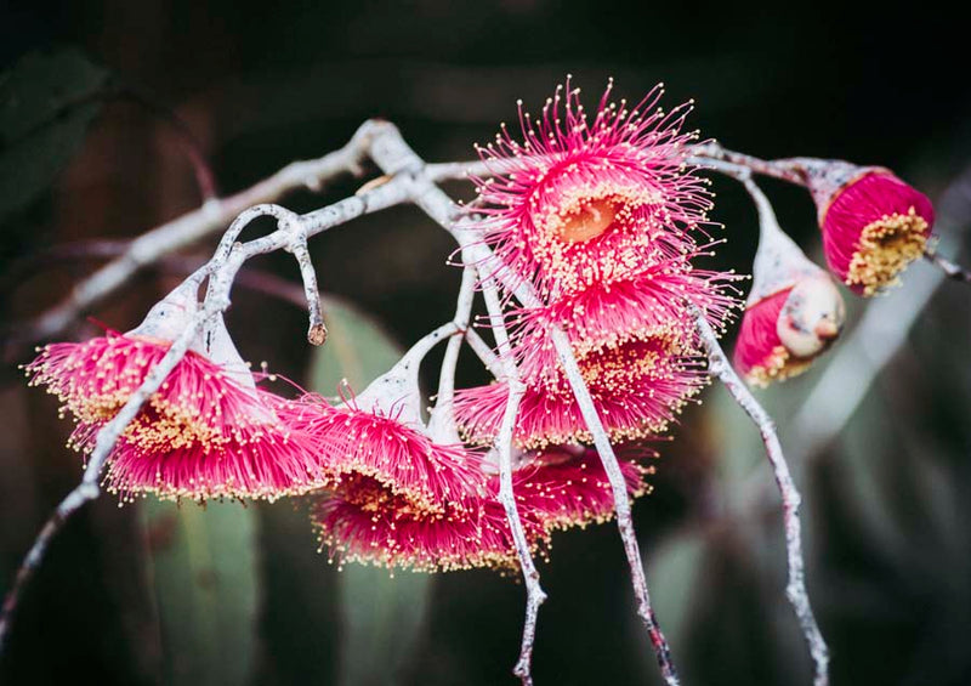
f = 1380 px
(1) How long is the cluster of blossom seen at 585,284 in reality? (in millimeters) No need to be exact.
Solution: It comes to about 188 millimetres.
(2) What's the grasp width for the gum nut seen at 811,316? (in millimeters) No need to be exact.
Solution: It's about 20 millimetres across.
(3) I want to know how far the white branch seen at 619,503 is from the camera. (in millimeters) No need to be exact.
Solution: I'd estimate 258 millimetres.
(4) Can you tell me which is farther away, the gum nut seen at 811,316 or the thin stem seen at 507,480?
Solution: The gum nut is the farther one.
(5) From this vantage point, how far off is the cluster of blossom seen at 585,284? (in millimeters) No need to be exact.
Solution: Its depth is about 296 millimetres.
